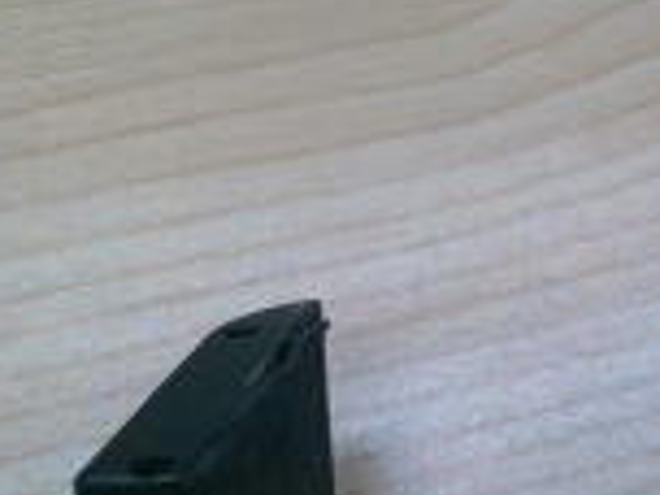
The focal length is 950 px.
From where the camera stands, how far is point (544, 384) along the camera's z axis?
0.110m

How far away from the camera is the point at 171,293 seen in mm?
127

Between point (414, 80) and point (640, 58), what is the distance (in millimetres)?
34

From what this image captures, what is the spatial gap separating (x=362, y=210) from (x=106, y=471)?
0.221 feet

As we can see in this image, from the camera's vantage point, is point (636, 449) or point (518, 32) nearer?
point (636, 449)

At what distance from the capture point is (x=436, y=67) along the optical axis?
141mm

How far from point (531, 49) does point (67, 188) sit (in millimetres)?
69

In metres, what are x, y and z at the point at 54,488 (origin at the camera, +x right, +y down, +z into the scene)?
(-0.031, 0.028, 0.114)

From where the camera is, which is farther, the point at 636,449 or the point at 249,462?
the point at 636,449

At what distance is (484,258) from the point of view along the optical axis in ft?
0.400

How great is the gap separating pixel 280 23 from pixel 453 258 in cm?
5.1

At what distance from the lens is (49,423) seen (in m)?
0.119

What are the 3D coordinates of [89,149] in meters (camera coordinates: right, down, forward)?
(-0.032, -0.013, 0.143)

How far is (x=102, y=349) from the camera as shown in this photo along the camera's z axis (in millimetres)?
124

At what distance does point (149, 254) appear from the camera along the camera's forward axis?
131 millimetres

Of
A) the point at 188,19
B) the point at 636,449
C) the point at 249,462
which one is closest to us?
the point at 249,462

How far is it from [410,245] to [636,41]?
4.9 cm

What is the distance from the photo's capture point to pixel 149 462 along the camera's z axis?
0.226 feet

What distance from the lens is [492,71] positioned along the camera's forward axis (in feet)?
0.458

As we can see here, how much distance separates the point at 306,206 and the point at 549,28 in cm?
4.7

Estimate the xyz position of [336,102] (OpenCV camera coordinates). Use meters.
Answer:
(0.002, -0.021, 0.141)

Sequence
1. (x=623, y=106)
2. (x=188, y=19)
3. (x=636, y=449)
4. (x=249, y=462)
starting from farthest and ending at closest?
(x=188, y=19), (x=623, y=106), (x=636, y=449), (x=249, y=462)

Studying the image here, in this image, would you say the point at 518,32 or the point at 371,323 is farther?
the point at 518,32
